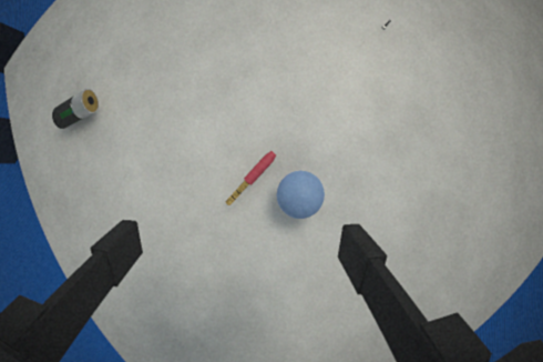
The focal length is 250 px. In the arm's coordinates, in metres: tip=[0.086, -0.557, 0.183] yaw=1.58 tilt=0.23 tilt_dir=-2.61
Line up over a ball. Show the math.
Ball: pixel (300, 194)
Spot straight below the gripper: (261, 203)
Error right in the picture ≈ 0.035 m
Error up in the picture ≈ 0.015 m
Picture right, in the arm's axes = (cos(yaw), sin(yaw)) = (cos(1.58), sin(1.58)) = (-0.009, 1.000)
Picture up, in the arm's axes = (-sin(yaw), cos(yaw)) = (-1.000, -0.009)
Move = error right × picture right + error up × picture up = 0.035 × (-0.009, 1.000) + 0.015 × (-1.000, -0.009) = (-0.015, 0.035) m
Target = tip + move = (0.086, -0.557) + (-0.015, 0.035) = (0.071, -0.522) m
Length of the move = √((-0.015)² + 0.035²) = 0.038 m
Lined up already (within 0.02 m)? 0.038 ≥ 0.02, so no
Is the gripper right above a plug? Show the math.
Plug: pixel (253, 176)
Spot straight below the gripper: (261, 203)
Error right in the picture ≈ -0.008 m
Error up in the picture ≈ 0.028 m
Picture right, in the arm's axes = (cos(yaw), sin(yaw)) = (cos(1.58), sin(1.58)) = (-0.009, 1.000)
Picture up, in the arm's axes = (-sin(yaw), cos(yaw)) = (-1.000, -0.009)
Move = error right × picture right + error up × picture up = -0.008 × (-0.009, 1.000) + 0.028 × (-1.000, -0.009) = (-0.028, -0.008) m
Target = tip + move = (0.086, -0.557) + (-0.028, -0.008) = (0.058, -0.565) m
Length of the move = √((-0.028)² + (-0.008)²) = 0.029 m
Lined up (within 0.02 m)? 0.029 ≥ 0.02, so no
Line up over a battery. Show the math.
Battery: pixel (75, 109)
Spot straight below the gripper: (261, 203)
Error right in the picture ≈ -0.218 m
Error up in the picture ≈ 0.105 m
Picture right, in the arm's axes = (cos(yaw), sin(yaw)) = (cos(1.58), sin(1.58)) = (-0.009, 1.000)
Picture up, in the arm's axes = (-sin(yaw), cos(yaw)) = (-1.000, -0.009)
Move = error right × picture right + error up × picture up = -0.218 × (-0.009, 1.000) + 0.105 × (-1.000, -0.009) = (-0.103, -0.219) m
Target = tip + move = (0.086, -0.557) + (-0.103, -0.219) = (-0.017, -0.776) m
Length of the move = √((-0.103)² + (-0.219)²) = 0.242 m
Lined up already (within 0.02 m)? 0.242 ≥ 0.02, so no
